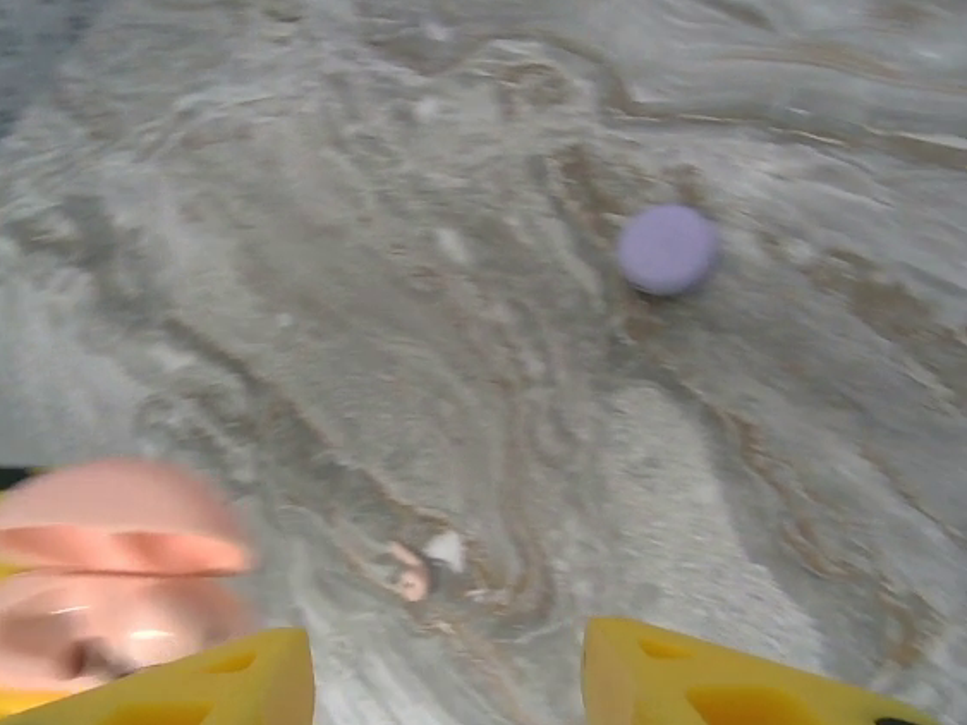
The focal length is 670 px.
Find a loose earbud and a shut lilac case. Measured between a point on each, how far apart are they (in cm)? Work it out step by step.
Loose earbud: pixel (411, 574), depth: about 34.0 cm
Shut lilac case: pixel (668, 248), depth: about 34.3 cm
Gap across the image: about 21.2 cm
Depth gap = 34.3 - 34.0 = 0.3 cm
Total distance = sqrt(gap across the image^2 + depth gap^2) = sqrt(21.2^2 + 0.3^2) = 21.2 cm
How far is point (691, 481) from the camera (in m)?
0.318
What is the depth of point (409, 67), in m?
0.466
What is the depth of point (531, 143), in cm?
41.3
